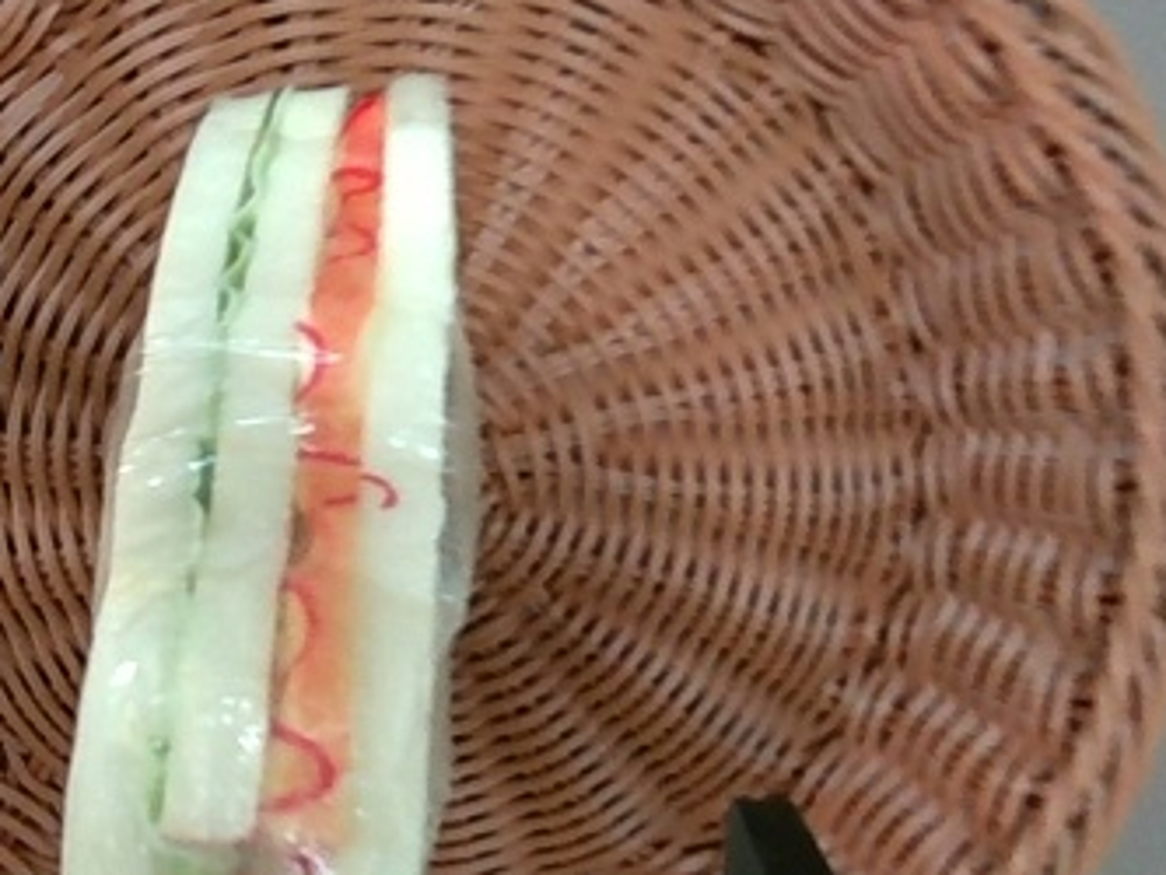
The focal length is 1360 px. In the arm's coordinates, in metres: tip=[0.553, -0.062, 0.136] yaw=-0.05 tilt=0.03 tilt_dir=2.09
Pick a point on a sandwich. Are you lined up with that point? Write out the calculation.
Sandwich: pixel (285, 579)
Going straight down, the gripper lands at: (345, 764)
Error right in the picture ≈ -0.009 m
Error up in the picture ≈ 0.021 m
Picture right, in the arm's axes = (cos(yaw), sin(yaw)) = (cos(-0.05), sin(-0.05)) = (0.999, -0.050)
Picture up, in the arm's axes = (-sin(yaw), cos(yaw)) = (0.050, 0.999)
Move = error right * picture right + error up * picture up = -0.009 * (0.999, -0.050) + 0.021 * (0.050, 0.999) = (-0.008, 0.021) m
Target = tip + move = (0.553, -0.062) + (-0.008, 0.021) = (0.545, -0.041) m
Distance to move = sqrt((-0.008)^2 + 0.021^2) = 0.022 m
Lined up (within 0.02 m)? 0.022 >= 0.02, so no
